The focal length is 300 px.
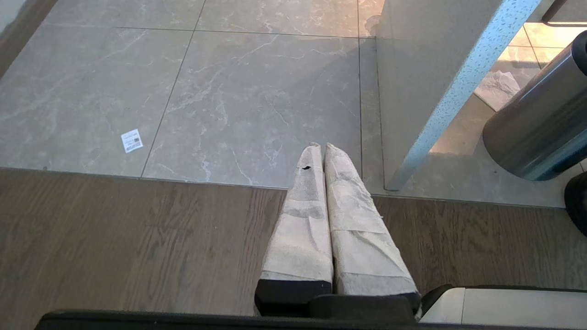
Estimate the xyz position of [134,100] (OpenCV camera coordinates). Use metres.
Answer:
(-0.515, -0.226, 0.960)

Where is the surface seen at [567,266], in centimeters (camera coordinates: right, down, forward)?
(65.8, 23.1, 71.0)

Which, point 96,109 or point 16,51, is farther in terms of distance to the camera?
point 16,51

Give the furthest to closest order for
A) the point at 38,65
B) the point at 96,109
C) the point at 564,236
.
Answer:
the point at 38,65 > the point at 96,109 > the point at 564,236

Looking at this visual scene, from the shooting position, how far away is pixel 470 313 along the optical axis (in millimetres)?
442

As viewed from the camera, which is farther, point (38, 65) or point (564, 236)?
point (38, 65)

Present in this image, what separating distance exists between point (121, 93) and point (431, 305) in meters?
1.040

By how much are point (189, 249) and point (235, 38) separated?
2.523 ft

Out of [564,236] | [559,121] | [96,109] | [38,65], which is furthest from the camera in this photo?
[38,65]

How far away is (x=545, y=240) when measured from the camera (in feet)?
2.421

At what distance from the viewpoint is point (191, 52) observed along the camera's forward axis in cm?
106.2

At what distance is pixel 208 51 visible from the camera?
1.064 m

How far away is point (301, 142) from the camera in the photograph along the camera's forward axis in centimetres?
87.9

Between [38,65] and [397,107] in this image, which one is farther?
[38,65]

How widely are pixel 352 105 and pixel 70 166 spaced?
0.855 metres

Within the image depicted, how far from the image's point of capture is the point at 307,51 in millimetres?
1059

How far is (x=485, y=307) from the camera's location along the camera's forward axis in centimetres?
44.4

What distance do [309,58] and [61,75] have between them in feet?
2.806

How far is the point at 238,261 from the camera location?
28.61 inches

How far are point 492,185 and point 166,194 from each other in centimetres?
88.9

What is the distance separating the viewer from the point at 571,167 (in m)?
0.826

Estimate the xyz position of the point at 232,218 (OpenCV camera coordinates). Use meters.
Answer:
(-0.159, 0.127, 0.775)

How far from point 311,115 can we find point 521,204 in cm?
62.5
